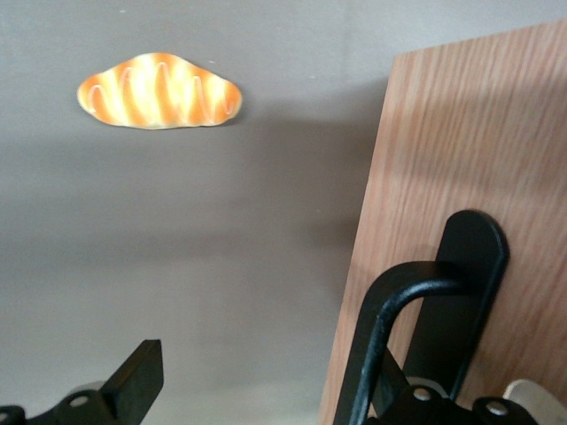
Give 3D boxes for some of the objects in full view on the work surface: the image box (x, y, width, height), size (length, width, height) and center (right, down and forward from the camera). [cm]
- orange toy bread: [77, 53, 165, 76], [13.2, 5.9, 3.8], [-10.6, -10.7, 30.5] cm

